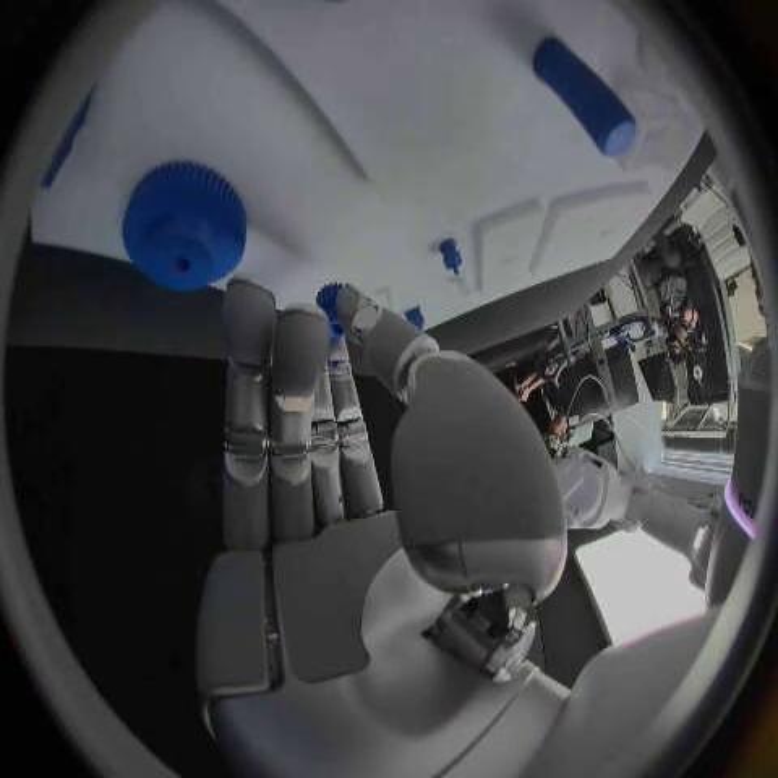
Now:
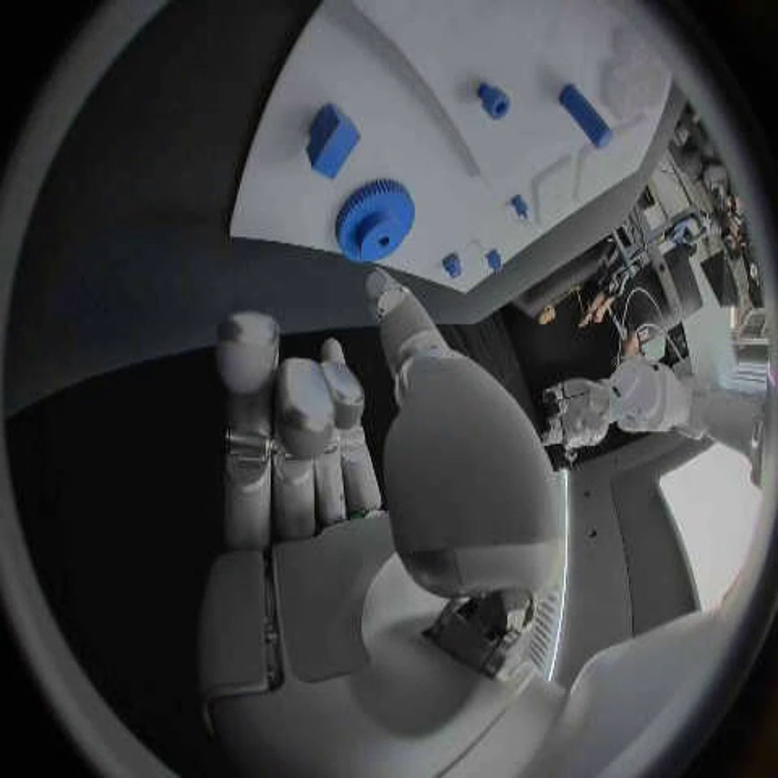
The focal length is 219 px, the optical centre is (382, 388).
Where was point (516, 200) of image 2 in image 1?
[446, 245]
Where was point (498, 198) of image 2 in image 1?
[420, 235]
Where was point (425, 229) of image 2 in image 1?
[294, 254]
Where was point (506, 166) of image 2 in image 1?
[431, 181]
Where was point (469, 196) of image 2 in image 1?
[365, 217]
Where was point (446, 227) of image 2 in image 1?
[331, 259]
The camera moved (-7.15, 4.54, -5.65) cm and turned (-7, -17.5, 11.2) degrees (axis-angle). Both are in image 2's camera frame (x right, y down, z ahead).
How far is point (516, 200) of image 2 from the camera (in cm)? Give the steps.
Same point in image 1: (446, 245)
Lens distortion: too large to triangulate
Depth by eye ≈ 17.2 cm
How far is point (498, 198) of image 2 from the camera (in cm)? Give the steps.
Same point in image 1: (420, 235)
Lens distortion: too large to triangulate
Depth by eye ≈ 17.0 cm
